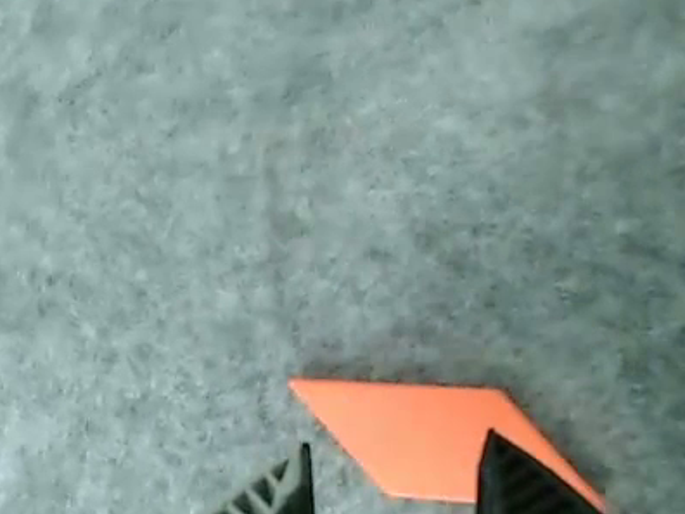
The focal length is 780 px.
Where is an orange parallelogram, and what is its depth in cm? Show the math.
Pixel: (416, 438)
Edge pixels: (443, 501), (449, 385)
Apparent size = sqrt((449 - 443)^2 + (501 - 385)^2) = 116 px
Physical size: about 2.6 cm
Depth = focal length * physical size / apparent size = 780 * 2.6 / 116 = 17.5 cm
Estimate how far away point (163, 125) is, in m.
0.189
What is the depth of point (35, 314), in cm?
19.6
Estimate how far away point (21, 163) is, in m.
0.195
